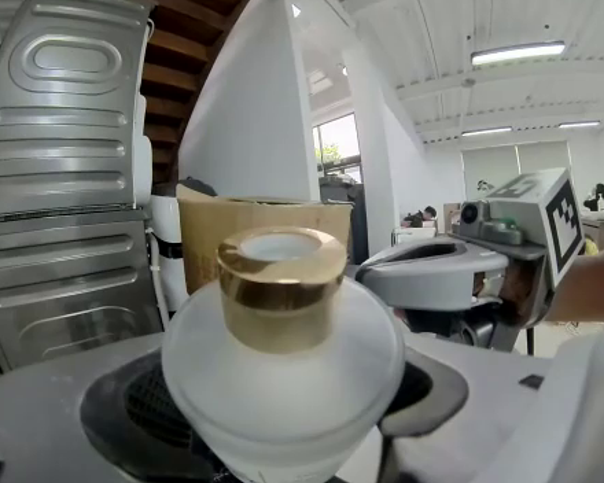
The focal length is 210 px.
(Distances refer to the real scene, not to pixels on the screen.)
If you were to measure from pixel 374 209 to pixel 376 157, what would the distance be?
0.450 metres

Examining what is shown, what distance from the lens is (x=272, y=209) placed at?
0.542m

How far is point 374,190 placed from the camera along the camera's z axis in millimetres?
1718

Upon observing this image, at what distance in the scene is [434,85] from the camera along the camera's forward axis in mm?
2448

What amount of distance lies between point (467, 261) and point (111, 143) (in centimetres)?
75.9

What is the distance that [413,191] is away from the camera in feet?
18.847

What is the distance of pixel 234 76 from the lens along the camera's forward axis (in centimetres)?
128.4

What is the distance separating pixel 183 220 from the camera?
0.756m

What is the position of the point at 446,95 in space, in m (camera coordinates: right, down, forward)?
(2.693, -2.536, 2.831)

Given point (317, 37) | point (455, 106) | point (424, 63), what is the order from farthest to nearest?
point (455, 106), point (424, 63), point (317, 37)

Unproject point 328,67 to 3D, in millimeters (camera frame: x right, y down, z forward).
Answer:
(395, -2199, 2122)

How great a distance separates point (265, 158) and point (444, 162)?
20.904ft

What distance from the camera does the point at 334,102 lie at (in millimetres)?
3165

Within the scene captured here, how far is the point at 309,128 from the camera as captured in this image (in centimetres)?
109.2

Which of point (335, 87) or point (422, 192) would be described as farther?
point (422, 192)

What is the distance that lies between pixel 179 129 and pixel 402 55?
288.9 centimetres

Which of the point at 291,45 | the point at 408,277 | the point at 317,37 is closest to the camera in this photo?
the point at 408,277

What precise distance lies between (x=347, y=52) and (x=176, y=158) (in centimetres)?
218.1

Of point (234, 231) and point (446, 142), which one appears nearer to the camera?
point (234, 231)

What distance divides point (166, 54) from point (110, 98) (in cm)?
127.2

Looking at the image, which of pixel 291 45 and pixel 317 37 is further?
pixel 317 37

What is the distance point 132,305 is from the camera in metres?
0.488

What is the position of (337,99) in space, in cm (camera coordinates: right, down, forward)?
(64.6, -239.8, 304.6)
